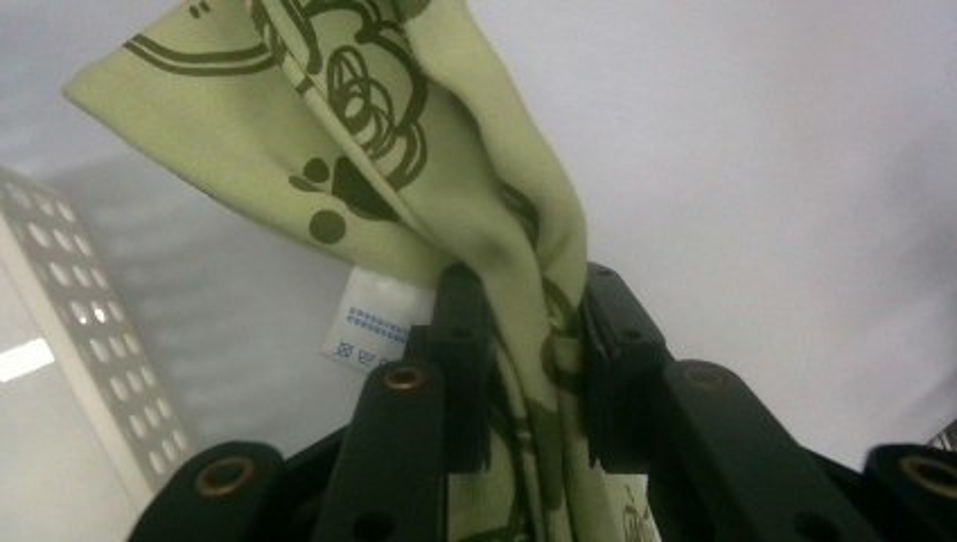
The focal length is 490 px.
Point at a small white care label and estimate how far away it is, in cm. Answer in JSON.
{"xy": [384, 306], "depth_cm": 11.9}
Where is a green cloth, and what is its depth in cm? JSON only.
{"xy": [330, 109], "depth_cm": 9.5}
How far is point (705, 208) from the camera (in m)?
0.29
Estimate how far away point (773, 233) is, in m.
0.31
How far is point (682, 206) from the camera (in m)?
0.29
